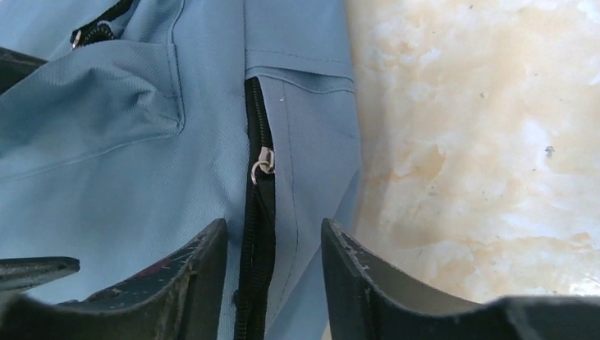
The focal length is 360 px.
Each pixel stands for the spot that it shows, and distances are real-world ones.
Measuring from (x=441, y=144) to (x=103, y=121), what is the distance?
0.181 metres

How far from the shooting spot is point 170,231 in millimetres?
158

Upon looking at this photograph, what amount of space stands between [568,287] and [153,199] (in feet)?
0.664

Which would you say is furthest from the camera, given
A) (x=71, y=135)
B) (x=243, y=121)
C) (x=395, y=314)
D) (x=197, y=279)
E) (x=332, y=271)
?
(x=71, y=135)

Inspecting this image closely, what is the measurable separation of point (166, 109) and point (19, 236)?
0.126 m

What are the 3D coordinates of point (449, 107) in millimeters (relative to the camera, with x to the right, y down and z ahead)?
(86, -36, 209)

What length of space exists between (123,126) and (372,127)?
144 millimetres

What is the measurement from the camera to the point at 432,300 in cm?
7.0

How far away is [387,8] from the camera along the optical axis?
0.771 ft

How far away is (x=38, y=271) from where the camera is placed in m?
0.112

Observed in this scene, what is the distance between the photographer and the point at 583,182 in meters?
0.177

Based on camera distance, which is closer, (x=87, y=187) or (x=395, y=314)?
(x=395, y=314)

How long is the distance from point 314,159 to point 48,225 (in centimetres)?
15.0

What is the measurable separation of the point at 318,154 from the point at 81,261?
136mm

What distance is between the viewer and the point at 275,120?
0.156 meters

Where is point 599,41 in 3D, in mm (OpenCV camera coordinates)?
(149, -64, 183)

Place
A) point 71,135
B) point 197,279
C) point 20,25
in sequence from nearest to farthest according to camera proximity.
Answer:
point 197,279 < point 71,135 < point 20,25

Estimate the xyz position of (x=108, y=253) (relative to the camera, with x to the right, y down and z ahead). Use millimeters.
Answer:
(-96, 42, 172)

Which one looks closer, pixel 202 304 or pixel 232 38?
pixel 202 304

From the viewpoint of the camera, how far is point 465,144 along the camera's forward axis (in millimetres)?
202

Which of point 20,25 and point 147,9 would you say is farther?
point 20,25

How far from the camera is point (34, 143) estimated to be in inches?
7.02

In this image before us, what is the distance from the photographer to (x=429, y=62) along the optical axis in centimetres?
21.8
